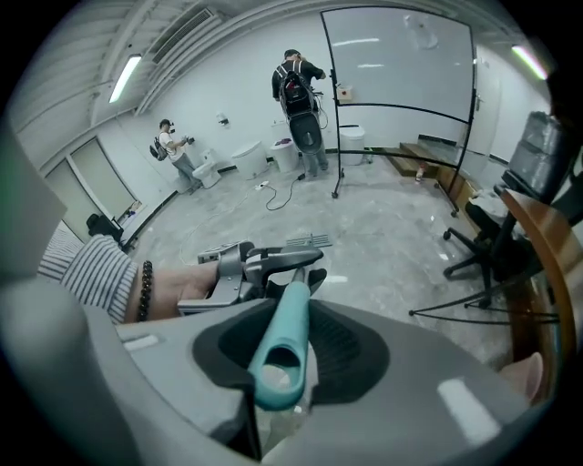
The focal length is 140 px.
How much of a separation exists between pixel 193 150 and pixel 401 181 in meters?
4.285

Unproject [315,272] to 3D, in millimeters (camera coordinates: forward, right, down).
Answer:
(215, 37, 66)

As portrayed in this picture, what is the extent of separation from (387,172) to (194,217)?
291.1 cm

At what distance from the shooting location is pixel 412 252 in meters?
0.804

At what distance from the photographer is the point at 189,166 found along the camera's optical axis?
2.426 m

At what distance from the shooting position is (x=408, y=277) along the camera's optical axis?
0.706 metres

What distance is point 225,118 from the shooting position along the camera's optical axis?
213.7cm

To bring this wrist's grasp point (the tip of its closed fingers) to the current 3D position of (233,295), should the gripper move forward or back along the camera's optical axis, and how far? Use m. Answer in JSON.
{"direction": "forward", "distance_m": 0.023}

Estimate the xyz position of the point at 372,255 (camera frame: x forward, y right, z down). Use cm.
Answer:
(88.1, 55.9, 16.4)

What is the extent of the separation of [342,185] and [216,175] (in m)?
2.683

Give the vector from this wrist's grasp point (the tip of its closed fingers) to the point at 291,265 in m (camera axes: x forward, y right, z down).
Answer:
(0.077, 0.005, -0.008)

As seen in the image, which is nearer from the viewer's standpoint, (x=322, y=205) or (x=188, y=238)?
(x=322, y=205)

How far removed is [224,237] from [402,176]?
232.7cm

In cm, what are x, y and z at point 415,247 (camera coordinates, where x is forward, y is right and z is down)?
(82.0, 92.0, 11.2)

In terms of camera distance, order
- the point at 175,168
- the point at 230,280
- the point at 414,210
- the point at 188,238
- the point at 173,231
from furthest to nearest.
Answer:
the point at 175,168 → the point at 173,231 → the point at 188,238 → the point at 414,210 → the point at 230,280

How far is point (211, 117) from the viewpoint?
213.8 cm

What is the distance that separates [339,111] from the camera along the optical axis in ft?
5.852

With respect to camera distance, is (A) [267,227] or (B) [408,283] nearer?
(B) [408,283]

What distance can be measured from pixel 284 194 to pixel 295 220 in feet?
1.777

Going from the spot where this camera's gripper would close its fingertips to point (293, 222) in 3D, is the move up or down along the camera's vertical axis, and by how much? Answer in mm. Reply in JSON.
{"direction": "up", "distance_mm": 143}

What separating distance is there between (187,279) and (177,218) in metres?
2.767

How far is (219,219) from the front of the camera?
1.637 metres

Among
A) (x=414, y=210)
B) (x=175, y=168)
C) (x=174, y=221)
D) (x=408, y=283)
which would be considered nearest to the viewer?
(x=408, y=283)

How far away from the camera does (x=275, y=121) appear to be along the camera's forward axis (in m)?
2.122

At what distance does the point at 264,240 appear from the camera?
3.966 ft

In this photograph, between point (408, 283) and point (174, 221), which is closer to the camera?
point (408, 283)

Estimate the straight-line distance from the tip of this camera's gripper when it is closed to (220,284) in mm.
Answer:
84
